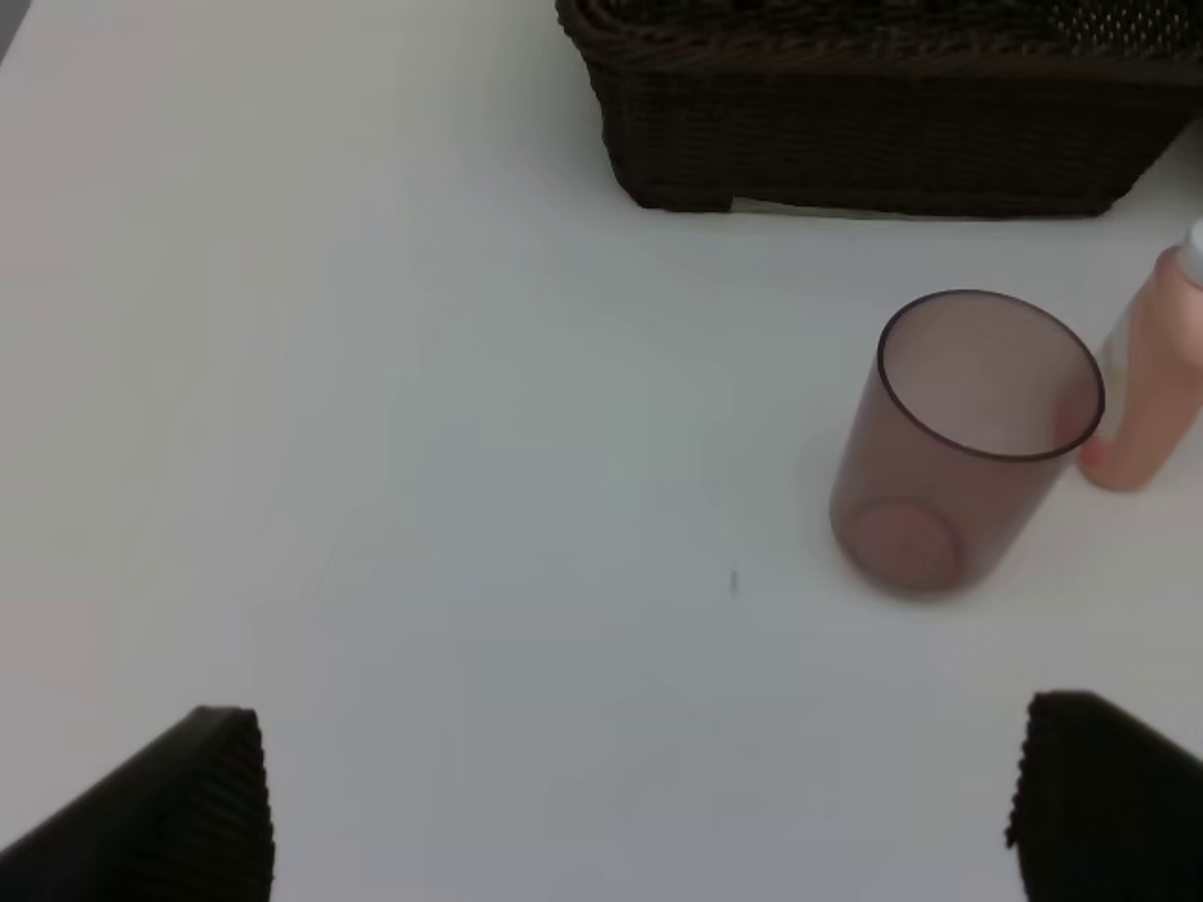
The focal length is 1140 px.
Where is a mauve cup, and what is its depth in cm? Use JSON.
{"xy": [984, 393], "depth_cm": 41.2}
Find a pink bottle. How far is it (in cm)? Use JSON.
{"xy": [1151, 357], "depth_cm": 42.5}
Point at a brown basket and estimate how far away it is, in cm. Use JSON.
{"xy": [933, 108], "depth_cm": 49.0}
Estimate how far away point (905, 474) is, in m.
0.38
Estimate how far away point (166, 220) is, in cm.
54.7
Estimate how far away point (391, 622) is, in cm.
42.0
